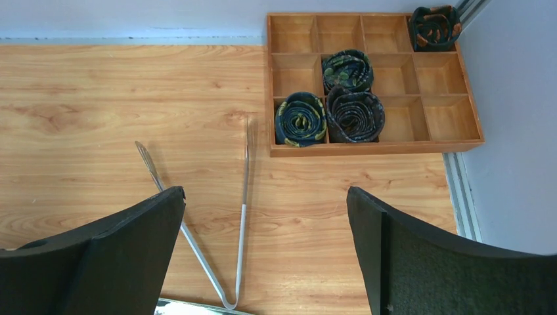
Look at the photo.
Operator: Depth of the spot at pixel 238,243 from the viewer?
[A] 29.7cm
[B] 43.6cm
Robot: [B] 43.6cm
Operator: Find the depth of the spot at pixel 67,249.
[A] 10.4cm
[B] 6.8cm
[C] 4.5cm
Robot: [B] 6.8cm
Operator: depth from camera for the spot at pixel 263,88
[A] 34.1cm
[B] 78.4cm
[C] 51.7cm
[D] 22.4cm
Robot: [C] 51.7cm
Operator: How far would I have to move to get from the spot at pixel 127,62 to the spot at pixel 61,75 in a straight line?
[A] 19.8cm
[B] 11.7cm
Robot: [B] 11.7cm
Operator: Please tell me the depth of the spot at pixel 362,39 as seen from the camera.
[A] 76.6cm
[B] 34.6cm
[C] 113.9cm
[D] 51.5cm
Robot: [D] 51.5cm
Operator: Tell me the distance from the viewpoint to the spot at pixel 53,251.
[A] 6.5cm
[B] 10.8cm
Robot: [A] 6.5cm
